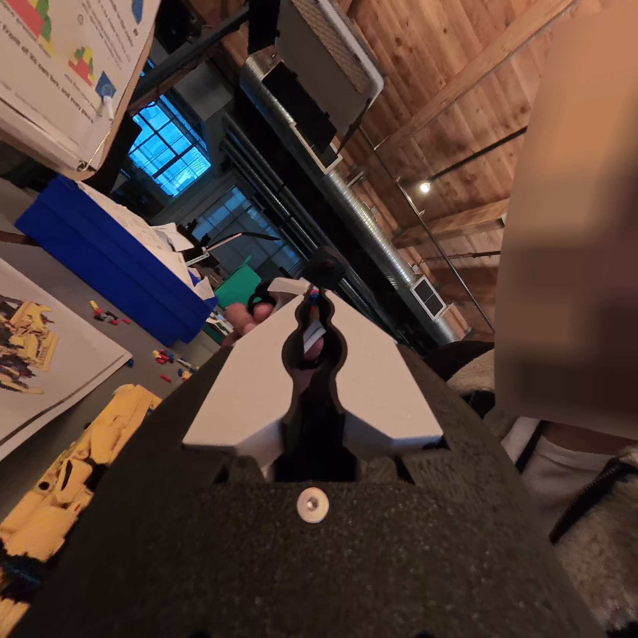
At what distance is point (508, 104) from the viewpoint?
2247 mm

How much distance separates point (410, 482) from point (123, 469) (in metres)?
0.06

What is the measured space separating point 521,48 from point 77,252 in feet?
9.86

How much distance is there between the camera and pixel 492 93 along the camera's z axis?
7.423 feet

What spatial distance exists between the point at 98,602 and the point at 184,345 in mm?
551

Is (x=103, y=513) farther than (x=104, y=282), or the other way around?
(x=104, y=282)

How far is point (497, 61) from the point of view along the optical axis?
5.875ft

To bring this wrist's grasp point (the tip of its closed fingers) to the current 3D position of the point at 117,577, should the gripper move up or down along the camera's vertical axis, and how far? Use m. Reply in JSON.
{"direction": "down", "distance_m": 0.054}

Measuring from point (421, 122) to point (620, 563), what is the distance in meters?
3.14

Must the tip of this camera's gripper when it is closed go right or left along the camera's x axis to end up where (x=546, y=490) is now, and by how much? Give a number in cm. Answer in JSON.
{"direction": "right", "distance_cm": 22.0}

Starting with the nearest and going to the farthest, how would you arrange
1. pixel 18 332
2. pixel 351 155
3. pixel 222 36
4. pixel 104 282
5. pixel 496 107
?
pixel 18 332
pixel 104 282
pixel 222 36
pixel 496 107
pixel 351 155

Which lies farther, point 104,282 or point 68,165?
point 104,282

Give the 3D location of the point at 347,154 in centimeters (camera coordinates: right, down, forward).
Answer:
(42.5, -249.5, 405.5)

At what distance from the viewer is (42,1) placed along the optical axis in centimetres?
20.1

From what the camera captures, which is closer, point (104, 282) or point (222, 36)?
point (104, 282)

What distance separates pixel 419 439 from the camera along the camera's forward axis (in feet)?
0.21

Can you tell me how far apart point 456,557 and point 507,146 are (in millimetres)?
3433

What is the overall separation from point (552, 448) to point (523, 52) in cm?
293.8

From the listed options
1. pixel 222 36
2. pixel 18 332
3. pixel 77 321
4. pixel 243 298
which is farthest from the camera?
pixel 243 298

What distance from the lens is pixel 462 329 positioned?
497.0cm

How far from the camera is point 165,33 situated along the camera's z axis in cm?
426.7

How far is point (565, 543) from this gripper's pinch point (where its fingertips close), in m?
0.27

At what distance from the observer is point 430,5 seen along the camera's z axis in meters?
2.13

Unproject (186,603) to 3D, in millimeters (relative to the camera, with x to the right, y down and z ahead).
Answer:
(-19, 41, 39)

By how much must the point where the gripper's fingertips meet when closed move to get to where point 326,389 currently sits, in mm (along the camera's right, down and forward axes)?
(9, 95, 154)

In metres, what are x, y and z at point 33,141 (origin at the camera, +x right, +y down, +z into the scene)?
(-0.236, -0.146, 0.221)

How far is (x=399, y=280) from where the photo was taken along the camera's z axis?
4.24 m
